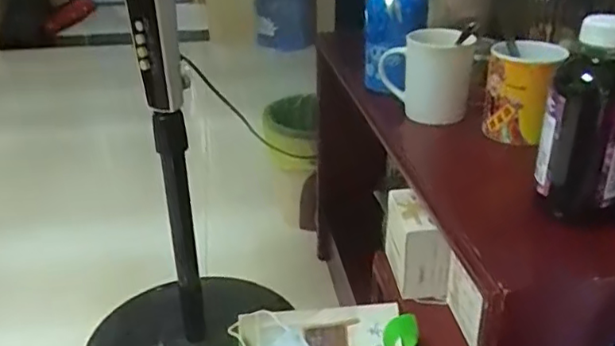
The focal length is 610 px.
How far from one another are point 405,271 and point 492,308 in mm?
229

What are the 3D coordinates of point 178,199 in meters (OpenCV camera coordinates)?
(-0.233, 0.047, 1.100)

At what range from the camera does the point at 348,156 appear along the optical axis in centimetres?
138.3

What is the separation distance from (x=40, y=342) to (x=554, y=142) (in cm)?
96.5

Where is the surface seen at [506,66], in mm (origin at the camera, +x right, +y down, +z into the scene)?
(214, -114, 649)

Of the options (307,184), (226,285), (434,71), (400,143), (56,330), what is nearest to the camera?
(434,71)

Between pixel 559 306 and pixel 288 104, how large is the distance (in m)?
1.076

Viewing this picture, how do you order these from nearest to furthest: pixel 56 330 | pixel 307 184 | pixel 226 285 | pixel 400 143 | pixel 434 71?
pixel 434 71
pixel 400 143
pixel 56 330
pixel 226 285
pixel 307 184

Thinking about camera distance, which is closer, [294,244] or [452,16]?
[452,16]

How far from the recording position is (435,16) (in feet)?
2.719

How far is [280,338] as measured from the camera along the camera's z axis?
64.3 cm

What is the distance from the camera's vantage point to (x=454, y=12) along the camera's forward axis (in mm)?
841

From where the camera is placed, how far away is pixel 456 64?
696mm

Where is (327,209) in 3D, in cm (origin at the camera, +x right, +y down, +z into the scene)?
(5.0, 9.0, 149.4)

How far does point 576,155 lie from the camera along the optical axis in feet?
1.656

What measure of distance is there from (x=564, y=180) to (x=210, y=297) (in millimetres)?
896

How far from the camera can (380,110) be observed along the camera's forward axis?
2.676ft

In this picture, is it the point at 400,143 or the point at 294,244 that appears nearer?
the point at 400,143

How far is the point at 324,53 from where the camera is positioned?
1088 millimetres

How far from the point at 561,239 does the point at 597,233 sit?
1.23 inches

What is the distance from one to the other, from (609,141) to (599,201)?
0.056 meters

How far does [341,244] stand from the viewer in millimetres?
1550

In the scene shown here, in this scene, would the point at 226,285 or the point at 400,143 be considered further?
the point at 226,285
